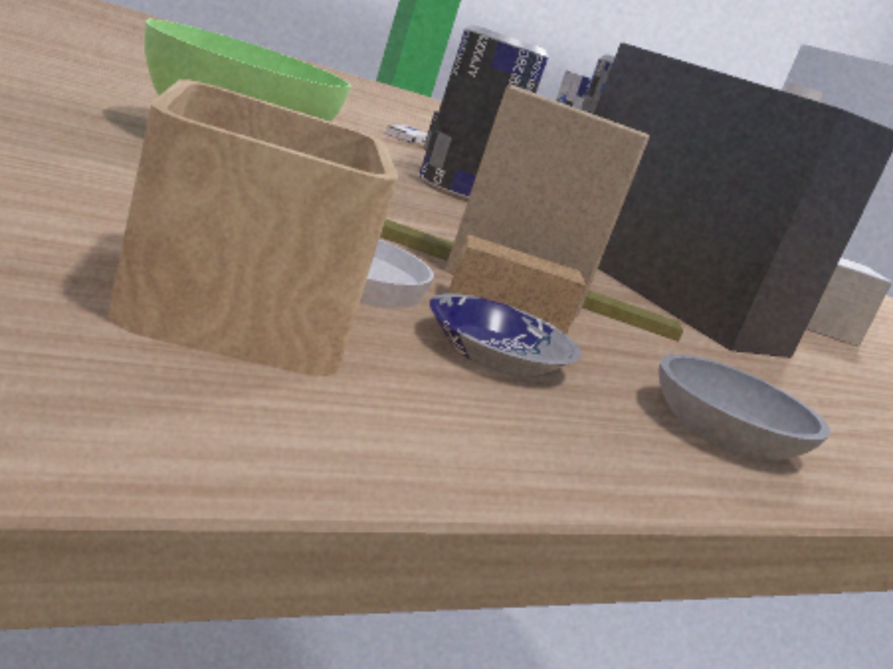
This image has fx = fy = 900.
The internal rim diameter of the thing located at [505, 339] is 6cm.
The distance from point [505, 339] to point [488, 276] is 4cm.
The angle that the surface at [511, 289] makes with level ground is 90 deg.
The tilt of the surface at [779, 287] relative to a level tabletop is 90 deg.
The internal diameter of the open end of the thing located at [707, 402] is 7cm.
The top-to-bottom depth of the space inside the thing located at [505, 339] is 1cm.
